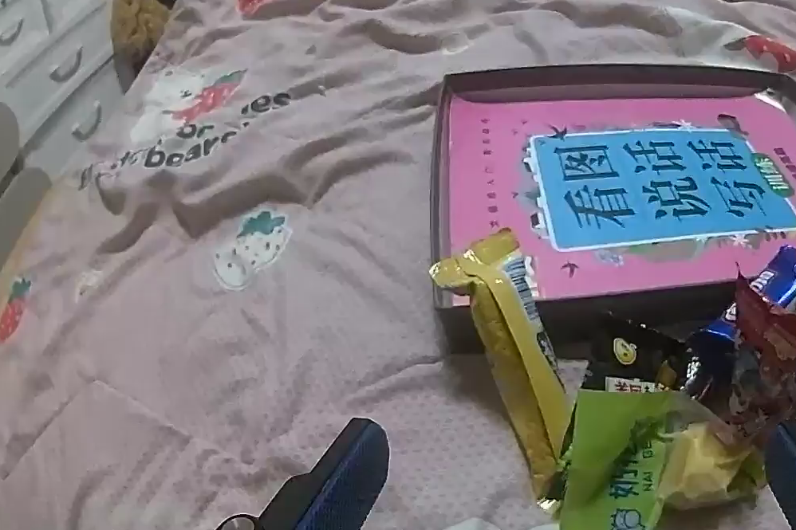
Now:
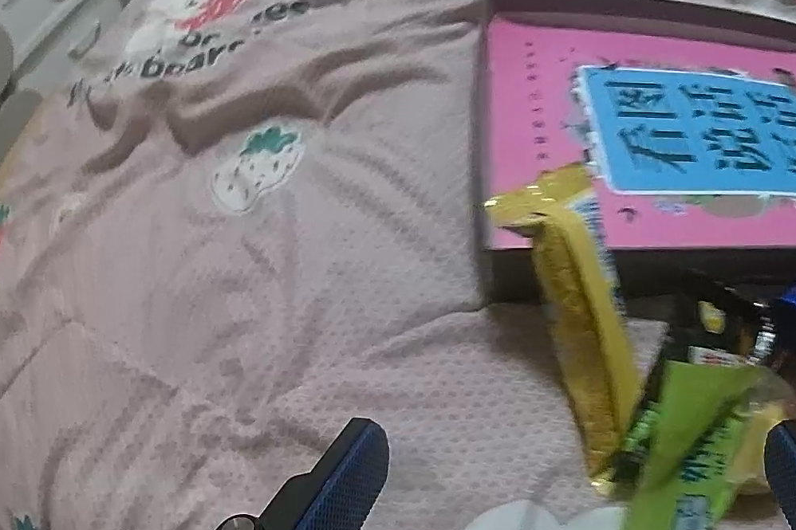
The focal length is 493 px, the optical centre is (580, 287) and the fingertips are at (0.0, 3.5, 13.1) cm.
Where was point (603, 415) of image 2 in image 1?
[539, 443]
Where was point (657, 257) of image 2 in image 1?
[589, 303]
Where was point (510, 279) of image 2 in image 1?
[460, 332]
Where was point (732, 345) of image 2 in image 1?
[651, 375]
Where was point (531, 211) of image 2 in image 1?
[465, 273]
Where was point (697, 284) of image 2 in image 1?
[614, 324]
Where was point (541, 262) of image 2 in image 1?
[476, 315]
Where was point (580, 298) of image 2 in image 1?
[509, 343]
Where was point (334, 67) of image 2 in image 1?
[313, 155]
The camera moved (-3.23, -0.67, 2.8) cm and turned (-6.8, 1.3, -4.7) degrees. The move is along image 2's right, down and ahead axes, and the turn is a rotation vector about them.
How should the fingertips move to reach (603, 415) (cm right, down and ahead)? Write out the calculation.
In image 1: (539, 443)
Lens distortion: small
With the camera's turn undone = (539, 443) rotated by (6.8, -1.3, 4.7) degrees = (519, 377)
Disparity in x = 519 - 603 = -84 px
Pixels from centre = 519 - 580 = -61 px
Depth = (focal length * move right - pixels from centre * move ahead) / disparity = (493 * (-3.23) - (-61) * 2.8) / (-84) = (-1592.39 - (-170.8)) / (-84) = -1421.59 / (-84) = 16.9 cm
Right of the camera = (x - centre x) * depth / focal length = (603 - 580) * 16.9 / 493 = 0.8 cm
Down from the camera = (y - centre y) * depth / focal length = (415 - 287) * 16.9 / 493 = 4.4 cm
Offset = (right, down, depth) - fingertips = (0.8, 4.4, 16.9) - (0.0, 3.5, 13.1) = (0.8, 0.9, 3.8) cm
Between the fingers? no
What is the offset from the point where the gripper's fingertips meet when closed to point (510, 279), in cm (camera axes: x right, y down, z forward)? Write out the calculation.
In image 1: (460, 332)
Lens distortion: small
With the camera's turn undone = (460, 332) rotated by (6.8, -1.3, 4.7) degrees = (448, 263)
Disparity in x = 448 - 510 = -62 px
Pixels from centre = 448 - 580 = -132 px
Depth = (focal length * move right - pixels from centre * move ahead) / disparity = (493 * (-3.23) - (-132) * 2.8) / (-62) = (-1592.39 - (-369.6)) / (-62) = -1222.79 / (-62) = 19.7 cm
Right of the camera = (x - centre x) * depth / focal length = (510 - 580) * 19.7 / 493 = -2.8 cm
Down from the camera = (y - centre y) * depth / focal length = (279 - 287) * 19.7 / 493 = -0.3 cm
Offset = (right, down, depth) - fingertips = (-2.8, -0.3, 19.7) - (0.0, 3.5, 13.1) = (-2.8, -3.8, 6.6) cm
Between the fingers? no
